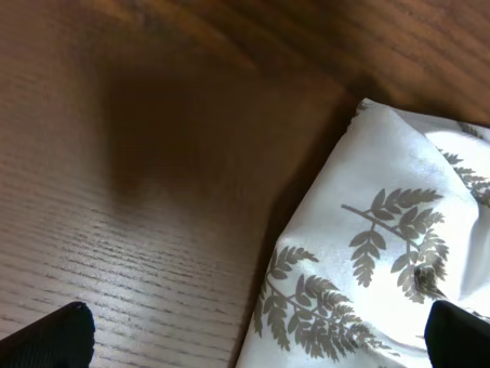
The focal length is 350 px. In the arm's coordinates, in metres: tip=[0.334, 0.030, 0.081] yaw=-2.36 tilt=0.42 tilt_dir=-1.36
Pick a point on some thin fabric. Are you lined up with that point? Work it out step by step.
Thin fabric: at (447, 212)
Spot straight below the gripper: (210, 242)
Error right in the picture ≈ 0.093 m
Error up in the picture ≈ 0.022 m
Picture right, in the arm's axes = (cos(yaw), sin(yaw)) = (cos(-2.36), sin(-2.36)) = (-0.710, -0.704)
Picture up, in the arm's axes = (-sin(yaw), cos(yaw)) = (0.704, -0.710)
Move = error right × picture right + error up × picture up = 0.093 × (-0.710, -0.704) + 0.022 × (0.704, -0.710) = (-0.051, -0.081) m
Target = tip + move = (0.334, 0.030) + (-0.051, -0.081) = (0.283, -0.051) m
Length of the move = √((-0.051)² + (-0.081)²) = 0.096 m
Lined up (within 0.02 m)? 0.096 ≥ 0.02, so no
